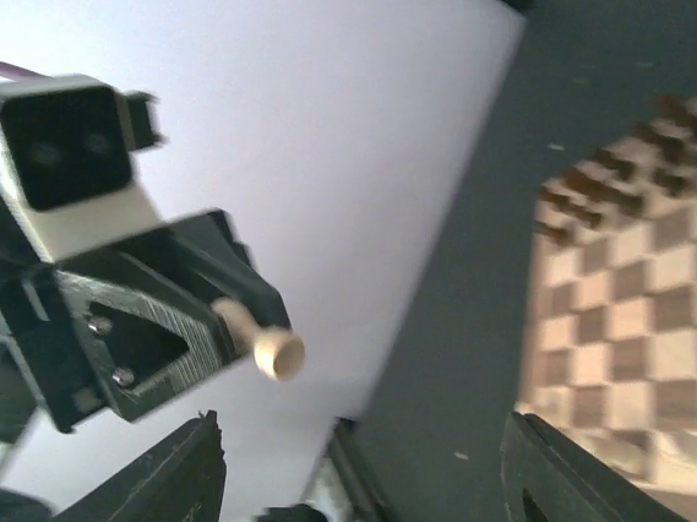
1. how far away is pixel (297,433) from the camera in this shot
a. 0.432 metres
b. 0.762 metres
b.
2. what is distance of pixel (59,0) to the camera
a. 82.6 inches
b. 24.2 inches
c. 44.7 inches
b.
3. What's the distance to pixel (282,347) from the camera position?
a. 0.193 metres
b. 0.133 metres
b.
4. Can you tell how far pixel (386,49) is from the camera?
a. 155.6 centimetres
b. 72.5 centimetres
b.
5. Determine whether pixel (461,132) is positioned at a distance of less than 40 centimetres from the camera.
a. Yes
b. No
b.
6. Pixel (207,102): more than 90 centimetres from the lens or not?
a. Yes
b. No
b.
